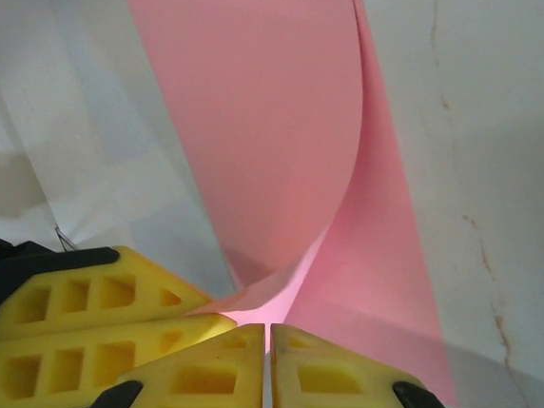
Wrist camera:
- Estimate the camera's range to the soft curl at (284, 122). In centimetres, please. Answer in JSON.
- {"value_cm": 11.0}
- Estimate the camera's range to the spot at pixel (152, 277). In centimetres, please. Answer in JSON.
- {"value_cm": 10.8}
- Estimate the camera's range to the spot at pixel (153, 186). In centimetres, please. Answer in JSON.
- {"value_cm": 21.1}
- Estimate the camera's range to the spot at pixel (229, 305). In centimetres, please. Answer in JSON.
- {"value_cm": 10.7}
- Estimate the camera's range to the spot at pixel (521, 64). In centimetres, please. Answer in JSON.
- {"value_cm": 6.2}
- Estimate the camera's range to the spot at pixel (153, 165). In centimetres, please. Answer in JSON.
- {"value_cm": 19.8}
